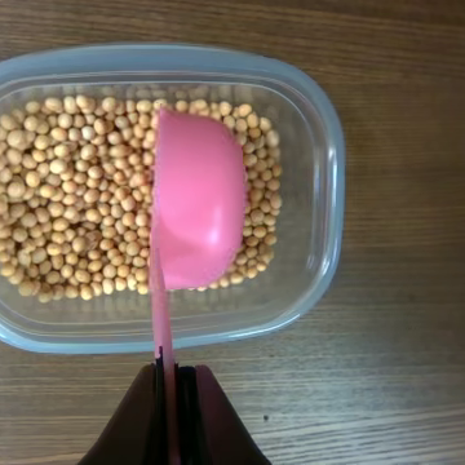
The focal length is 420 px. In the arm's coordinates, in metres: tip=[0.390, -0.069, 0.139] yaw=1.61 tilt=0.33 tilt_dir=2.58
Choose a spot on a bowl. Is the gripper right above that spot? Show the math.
Bowl: pixel (101, 324)
Going straight down, the gripper lands at: (132, 263)
Gap right in the image ~ -0.017 m
Gap up in the image ~ -0.019 m
Image right, in the arm's axes = (cos(yaw), sin(yaw)) = (cos(1.61), sin(1.61)) = (-0.039, 0.999)
Image up, in the arm's axes = (-sin(yaw), cos(yaw)) = (-0.999, -0.039)
Move = gap right * image right + gap up * image up = -0.017 * (-0.039, 0.999) + (-0.019) * (-0.999, -0.039) = (0.020, -0.016) m
Goal = tip + move = (0.390, -0.069) + (0.020, -0.016) = (0.410, -0.085) m
Length of the move = sqrt(0.020**2 + (-0.016)**2) = 0.026 m
Lined up (within 0.02 m)? 0.026 >= 0.02, so no
